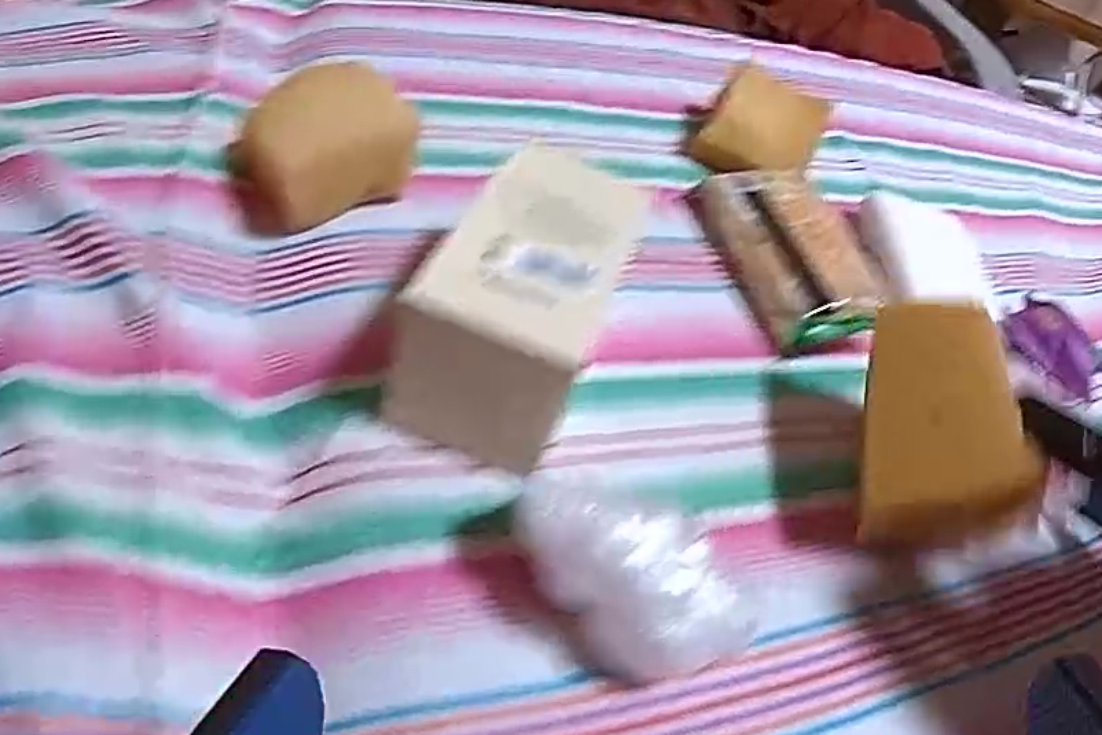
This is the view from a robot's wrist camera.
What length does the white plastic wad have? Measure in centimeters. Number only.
6.3

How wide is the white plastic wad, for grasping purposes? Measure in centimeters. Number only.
3.8

